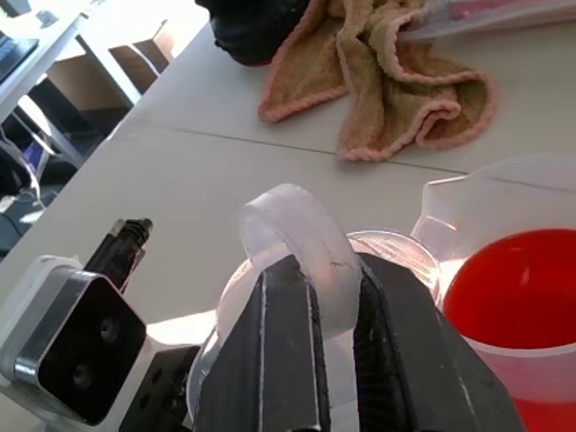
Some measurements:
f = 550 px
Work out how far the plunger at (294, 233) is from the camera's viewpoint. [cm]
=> The plunger at (294, 233) appears at a camera distance of 9.3 cm.
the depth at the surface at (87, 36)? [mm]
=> In camera coordinates, the surface at (87, 36) has a depth of 1382 mm.
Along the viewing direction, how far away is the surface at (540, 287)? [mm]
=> The distance between the lens and the surface at (540, 287) is 247 mm.
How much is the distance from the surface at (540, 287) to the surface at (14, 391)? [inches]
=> From the surface at (540, 287) to the surface at (14, 391) it is 8.5 in.
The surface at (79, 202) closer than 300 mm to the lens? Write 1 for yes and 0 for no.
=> 0
